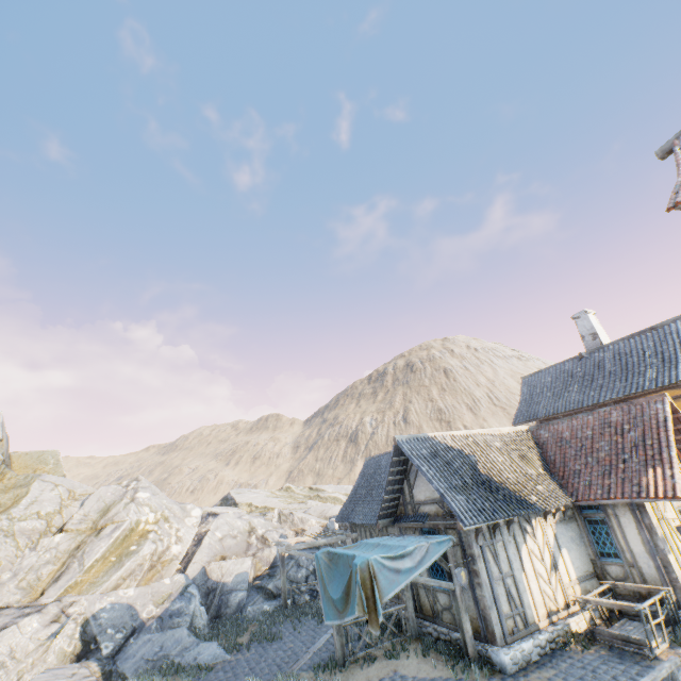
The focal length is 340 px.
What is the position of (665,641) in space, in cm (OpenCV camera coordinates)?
(844, 780, 884)

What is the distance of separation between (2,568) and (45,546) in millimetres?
1600

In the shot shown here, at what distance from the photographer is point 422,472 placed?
1163 centimetres

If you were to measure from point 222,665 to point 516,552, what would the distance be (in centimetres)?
1061

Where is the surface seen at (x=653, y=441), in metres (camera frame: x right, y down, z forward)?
(10.35, 3.32, 11.24)

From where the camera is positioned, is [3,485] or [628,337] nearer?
[628,337]

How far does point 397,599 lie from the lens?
13.9 metres

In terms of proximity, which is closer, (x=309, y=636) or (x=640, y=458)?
(x=640, y=458)

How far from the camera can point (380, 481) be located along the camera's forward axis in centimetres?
1731

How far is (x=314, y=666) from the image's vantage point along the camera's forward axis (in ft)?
33.5

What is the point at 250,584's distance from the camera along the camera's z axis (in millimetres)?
18344

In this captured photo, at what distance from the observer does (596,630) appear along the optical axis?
31.1ft

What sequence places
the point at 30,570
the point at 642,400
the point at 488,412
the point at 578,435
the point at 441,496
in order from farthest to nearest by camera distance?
the point at 488,412 → the point at 30,570 → the point at 578,435 → the point at 642,400 → the point at 441,496

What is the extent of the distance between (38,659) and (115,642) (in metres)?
2.51

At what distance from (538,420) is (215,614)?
1976cm

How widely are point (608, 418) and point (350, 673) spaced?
1251 cm

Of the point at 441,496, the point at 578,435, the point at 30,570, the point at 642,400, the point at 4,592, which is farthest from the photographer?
the point at 30,570

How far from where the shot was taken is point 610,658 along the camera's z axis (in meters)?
8.75

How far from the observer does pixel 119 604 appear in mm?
14672

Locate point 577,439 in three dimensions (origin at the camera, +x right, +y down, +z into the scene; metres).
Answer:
(9.51, 4.00, 13.68)

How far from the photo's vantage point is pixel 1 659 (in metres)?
12.4

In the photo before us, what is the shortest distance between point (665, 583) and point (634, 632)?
1.80 m

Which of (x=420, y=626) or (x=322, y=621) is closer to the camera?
(x=420, y=626)
